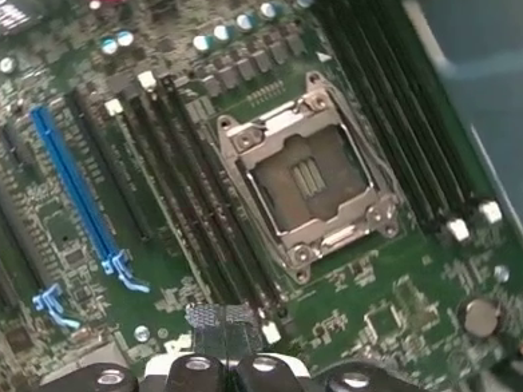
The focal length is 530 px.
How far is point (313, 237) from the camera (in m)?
0.291
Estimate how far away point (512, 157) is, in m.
0.271
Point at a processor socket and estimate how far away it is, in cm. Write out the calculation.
Pixel: (302, 162)
Opposite edges: (276, 108), (348, 244)
Size in pixels = √((348 - 276)² + (244 - 108)²) = 154 px
Physical size ≈ 8.5 cm
Depth = focal length × physical size / size in pixels = 530 × 8.5 / 154 = 29.3 cm
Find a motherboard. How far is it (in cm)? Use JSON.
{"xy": [237, 134], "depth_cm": 29.2}
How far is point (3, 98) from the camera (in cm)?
29.4
